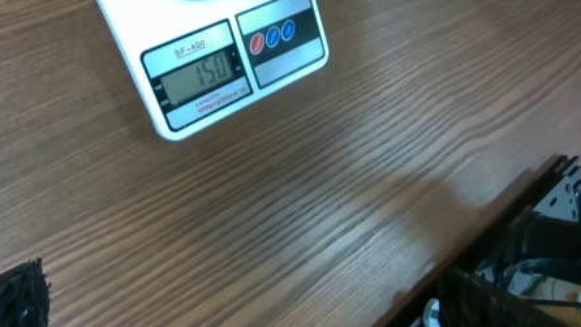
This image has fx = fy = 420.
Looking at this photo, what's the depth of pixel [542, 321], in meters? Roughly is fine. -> The depth is 0.07 m.
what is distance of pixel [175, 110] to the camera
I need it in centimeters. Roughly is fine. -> About 26 cm.
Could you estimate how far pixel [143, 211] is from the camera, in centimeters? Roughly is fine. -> Approximately 28 cm.
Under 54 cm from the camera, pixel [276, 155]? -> Yes.
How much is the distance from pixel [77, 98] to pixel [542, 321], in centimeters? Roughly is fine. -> About 25 cm apart.
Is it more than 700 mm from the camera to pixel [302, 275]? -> No.
